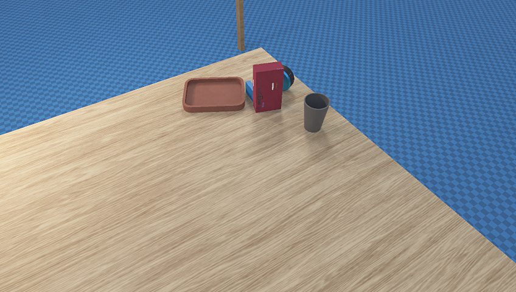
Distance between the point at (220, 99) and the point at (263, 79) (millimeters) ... 183 mm
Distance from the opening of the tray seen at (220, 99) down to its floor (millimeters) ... 14 mm
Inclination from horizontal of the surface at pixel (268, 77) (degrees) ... 90°
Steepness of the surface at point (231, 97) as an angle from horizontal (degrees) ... 0°
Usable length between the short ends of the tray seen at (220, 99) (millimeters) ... 177 mm
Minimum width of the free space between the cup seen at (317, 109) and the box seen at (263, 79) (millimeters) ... 82 mm
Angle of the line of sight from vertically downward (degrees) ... 42°
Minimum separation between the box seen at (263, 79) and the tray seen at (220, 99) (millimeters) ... 26 mm
